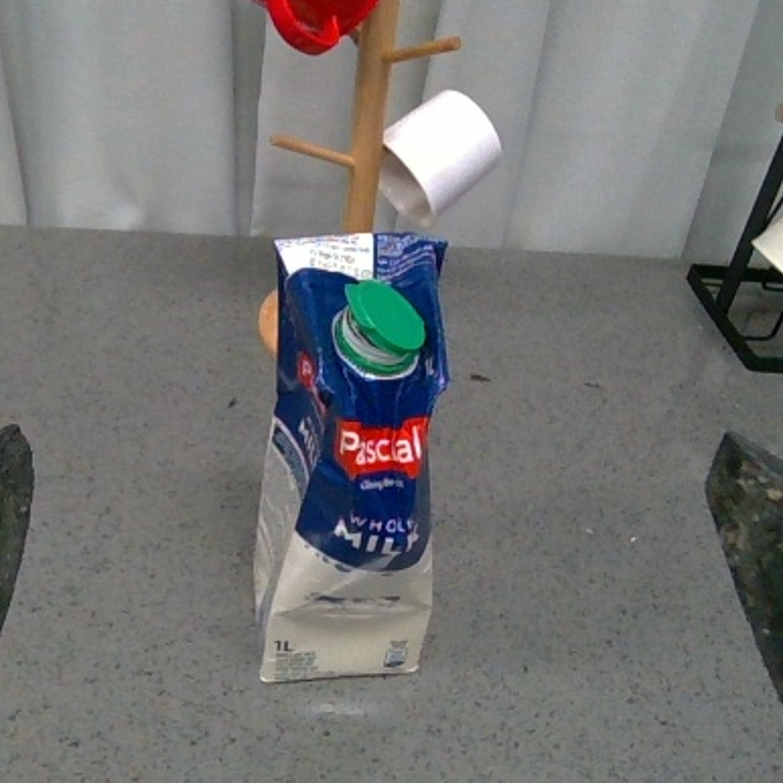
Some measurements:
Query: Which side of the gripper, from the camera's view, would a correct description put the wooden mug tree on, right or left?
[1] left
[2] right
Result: [2] right
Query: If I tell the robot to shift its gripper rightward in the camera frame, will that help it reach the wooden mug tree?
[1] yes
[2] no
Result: [1] yes
